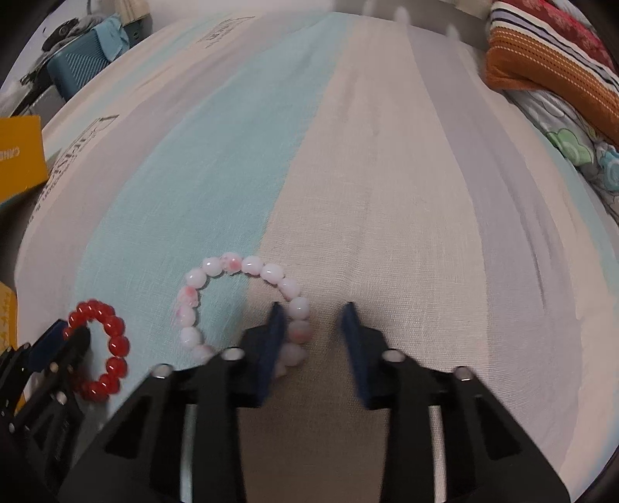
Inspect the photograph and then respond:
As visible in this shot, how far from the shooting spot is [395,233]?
14.4 centimetres

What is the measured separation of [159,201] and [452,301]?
0.21m

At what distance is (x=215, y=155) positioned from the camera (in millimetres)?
174

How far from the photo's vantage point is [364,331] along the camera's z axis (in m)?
0.09

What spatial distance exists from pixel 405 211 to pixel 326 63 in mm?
306

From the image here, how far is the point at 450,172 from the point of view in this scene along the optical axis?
0.18 m

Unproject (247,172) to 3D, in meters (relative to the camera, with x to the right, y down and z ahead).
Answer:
(-0.051, -0.059, 0.164)

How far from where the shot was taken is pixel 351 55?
0.32 metres

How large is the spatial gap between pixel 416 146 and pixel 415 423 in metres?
0.22

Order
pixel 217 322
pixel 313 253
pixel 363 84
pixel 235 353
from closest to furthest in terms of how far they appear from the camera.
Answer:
1. pixel 235 353
2. pixel 217 322
3. pixel 313 253
4. pixel 363 84

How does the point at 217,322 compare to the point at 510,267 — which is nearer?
the point at 217,322

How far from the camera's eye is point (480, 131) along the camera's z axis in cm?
23.6

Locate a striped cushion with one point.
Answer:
[549,62]

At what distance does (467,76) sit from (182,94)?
58.4 centimetres

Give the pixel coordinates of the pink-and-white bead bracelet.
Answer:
(244, 306)

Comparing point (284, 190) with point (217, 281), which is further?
point (284, 190)

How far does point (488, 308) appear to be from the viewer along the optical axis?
122 millimetres

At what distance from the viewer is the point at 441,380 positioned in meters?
0.07

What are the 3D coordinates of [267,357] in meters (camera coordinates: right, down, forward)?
(-0.018, 0.038, 0.078)
